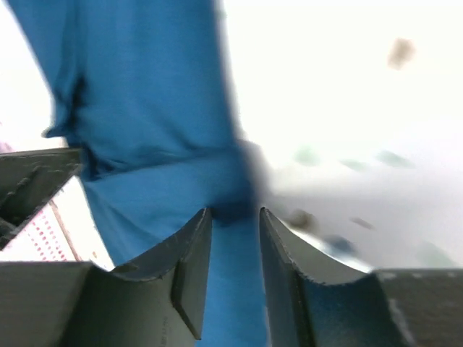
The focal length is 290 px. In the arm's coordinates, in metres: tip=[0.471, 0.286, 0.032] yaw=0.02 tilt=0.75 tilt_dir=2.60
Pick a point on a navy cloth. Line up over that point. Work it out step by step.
Navy cloth: at (132, 66)
Going straight down, the gripper lands at: (244, 205)
Error right in the image ≈ -0.073 m
Error up in the image ≈ 0.065 m
Image right, in the arm's axes = (cos(yaw), sin(yaw)) = (cos(0.02), sin(0.02)) = (1.000, 0.020)
Image up, in the arm's axes = (-sin(yaw), cos(yaw)) = (-0.020, 1.000)
Move = error right × image right + error up × image up = -0.073 × (1.000, 0.020) + 0.065 × (-0.020, 1.000) = (-0.074, 0.064) m
Goal = tip + move = (0.471, 0.286) + (-0.074, 0.064) = (0.397, 0.350) m
Length of the move = √((-0.074)² + 0.064²) = 0.098 m
Lined up already (within 0.02 m)? 0.098 ≥ 0.02, so no
